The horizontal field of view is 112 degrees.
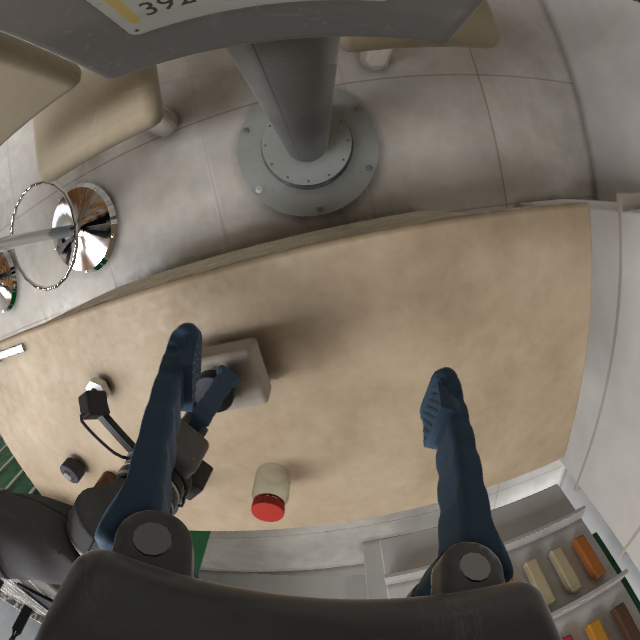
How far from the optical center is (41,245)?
123.9 centimetres

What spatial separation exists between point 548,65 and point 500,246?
147.3 cm

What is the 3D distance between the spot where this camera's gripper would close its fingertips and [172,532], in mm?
123

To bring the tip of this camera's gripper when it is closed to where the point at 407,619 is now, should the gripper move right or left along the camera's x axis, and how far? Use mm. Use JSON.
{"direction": "right", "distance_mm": 17}

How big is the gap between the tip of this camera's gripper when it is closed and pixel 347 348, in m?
0.326

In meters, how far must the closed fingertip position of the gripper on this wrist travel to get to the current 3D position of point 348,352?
0.329

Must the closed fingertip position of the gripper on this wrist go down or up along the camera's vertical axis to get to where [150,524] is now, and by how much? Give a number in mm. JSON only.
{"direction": "down", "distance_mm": 18}

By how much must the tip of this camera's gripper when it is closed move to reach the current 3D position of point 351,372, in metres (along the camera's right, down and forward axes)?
(0.052, 0.055, 0.337)

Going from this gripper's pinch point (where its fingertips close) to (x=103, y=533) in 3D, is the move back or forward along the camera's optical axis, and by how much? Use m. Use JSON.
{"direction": "back", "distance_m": 0.122}

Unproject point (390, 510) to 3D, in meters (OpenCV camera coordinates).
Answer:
(0.156, 0.422, 0.627)

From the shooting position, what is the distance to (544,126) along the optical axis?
3.491 feet

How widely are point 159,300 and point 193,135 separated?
1000mm

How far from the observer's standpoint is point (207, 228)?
4.079ft

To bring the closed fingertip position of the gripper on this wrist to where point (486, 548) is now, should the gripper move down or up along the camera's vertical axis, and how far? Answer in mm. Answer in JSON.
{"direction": "down", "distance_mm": 32}

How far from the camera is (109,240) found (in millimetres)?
1214

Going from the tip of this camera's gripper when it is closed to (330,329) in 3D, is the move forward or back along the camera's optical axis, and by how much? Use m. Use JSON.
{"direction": "forward", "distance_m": 0.313}

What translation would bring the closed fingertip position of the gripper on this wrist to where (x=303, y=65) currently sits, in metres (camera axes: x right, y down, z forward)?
(-0.017, -0.327, 0.127)

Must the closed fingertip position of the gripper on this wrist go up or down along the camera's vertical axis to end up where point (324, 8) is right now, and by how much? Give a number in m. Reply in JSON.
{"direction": "up", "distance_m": 0.241}

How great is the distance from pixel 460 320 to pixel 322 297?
22.1 cm

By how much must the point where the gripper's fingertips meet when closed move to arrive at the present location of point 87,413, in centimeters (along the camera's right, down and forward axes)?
(-20.8, 5.6, 5.9)
